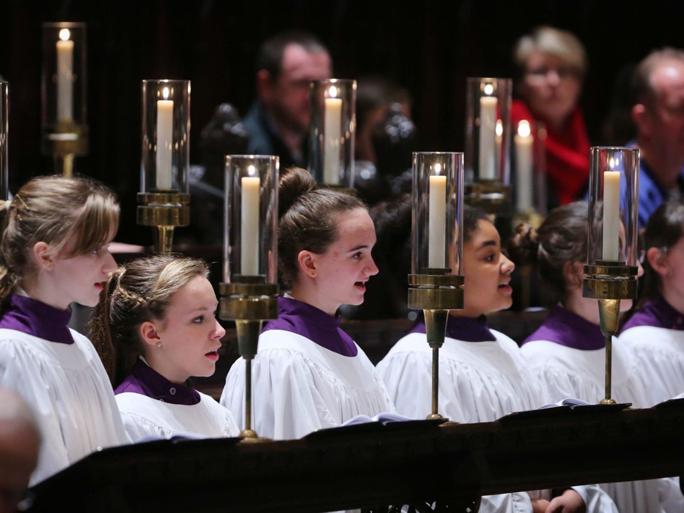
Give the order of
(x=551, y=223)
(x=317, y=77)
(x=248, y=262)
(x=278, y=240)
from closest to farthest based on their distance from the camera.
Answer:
(x=248, y=262), (x=278, y=240), (x=551, y=223), (x=317, y=77)

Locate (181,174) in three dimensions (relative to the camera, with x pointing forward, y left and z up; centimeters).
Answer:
(792, 49, 25)

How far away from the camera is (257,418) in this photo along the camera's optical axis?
6.80m

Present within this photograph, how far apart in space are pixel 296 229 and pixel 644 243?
242 cm

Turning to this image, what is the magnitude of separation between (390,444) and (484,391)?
196 centimetres

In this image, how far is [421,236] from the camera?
6695mm

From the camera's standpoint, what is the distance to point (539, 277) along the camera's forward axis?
28.8ft

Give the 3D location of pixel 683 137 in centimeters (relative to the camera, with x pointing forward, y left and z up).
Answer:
(1230, -163, 57)

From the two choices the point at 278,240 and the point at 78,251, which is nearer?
the point at 78,251

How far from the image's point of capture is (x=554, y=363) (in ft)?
27.6

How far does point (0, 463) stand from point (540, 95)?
10.1m

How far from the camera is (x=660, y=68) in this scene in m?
12.5

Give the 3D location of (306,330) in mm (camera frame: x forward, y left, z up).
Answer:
(7070, 97, -203)

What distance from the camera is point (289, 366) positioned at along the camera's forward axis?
6797 millimetres

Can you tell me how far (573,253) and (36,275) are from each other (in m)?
2.86

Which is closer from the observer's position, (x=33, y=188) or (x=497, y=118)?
(x=33, y=188)

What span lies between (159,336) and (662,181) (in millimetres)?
6076

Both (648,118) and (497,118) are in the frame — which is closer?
(497,118)

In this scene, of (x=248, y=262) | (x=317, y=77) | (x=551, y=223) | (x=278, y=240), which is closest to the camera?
(x=248, y=262)

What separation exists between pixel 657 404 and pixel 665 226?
2.43 m

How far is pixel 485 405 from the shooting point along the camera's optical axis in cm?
771

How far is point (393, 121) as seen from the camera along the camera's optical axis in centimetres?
1280

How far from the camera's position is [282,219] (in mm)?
7195
